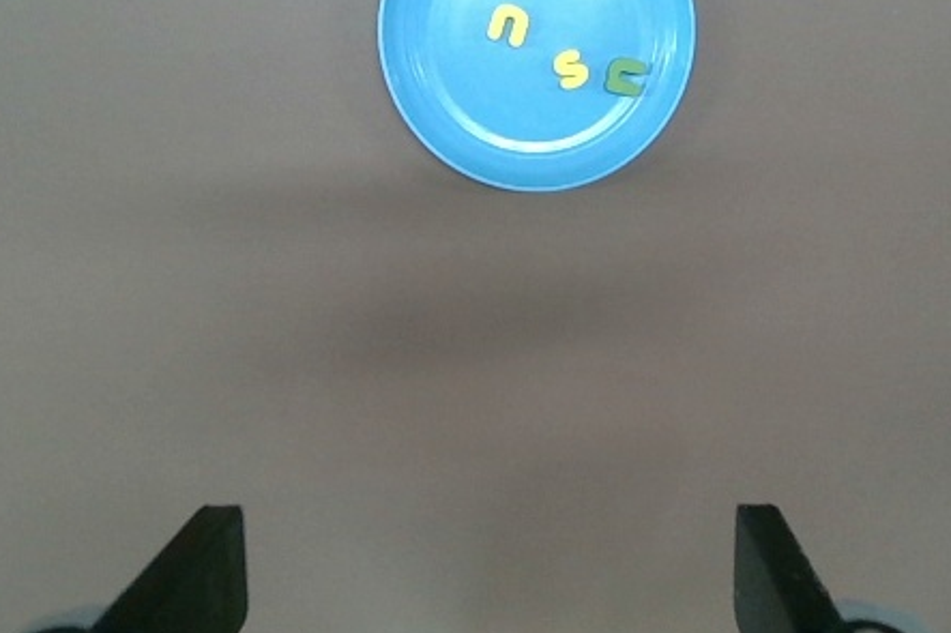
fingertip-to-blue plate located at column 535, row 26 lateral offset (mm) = right 3
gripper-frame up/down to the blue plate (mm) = up 146
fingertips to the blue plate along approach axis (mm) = 386
